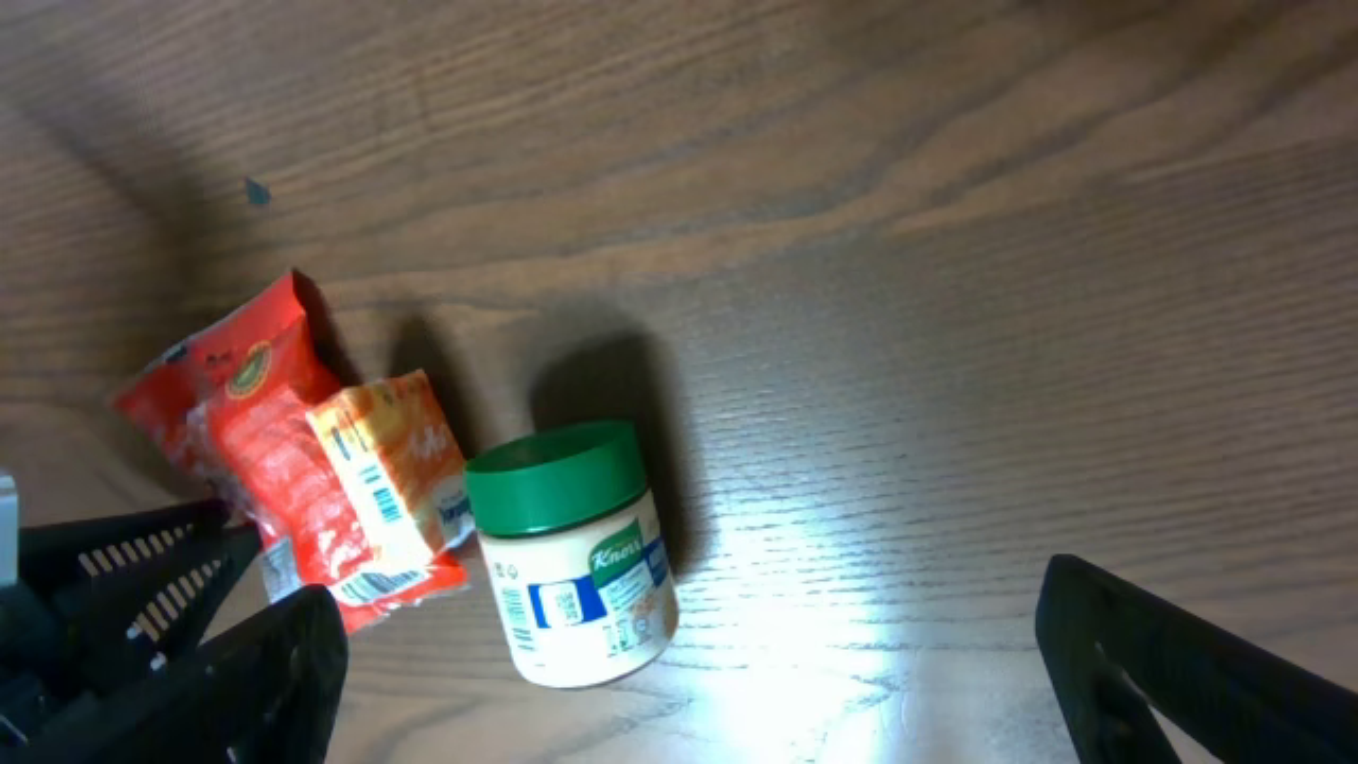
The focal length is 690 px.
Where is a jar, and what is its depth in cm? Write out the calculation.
Pixel: (563, 506)
Opposite edges: (491, 577), (662, 535)
Span in pixels = √((662 - 491)² + (577 - 535)²) = 176 px
Physical span ≈ 6.2 cm
Depth = focal length × physical span / span in pixels = 690 × 6.2 / 176 = 24.3 cm
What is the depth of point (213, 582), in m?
0.31
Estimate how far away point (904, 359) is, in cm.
25.0
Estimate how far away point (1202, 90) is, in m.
0.21
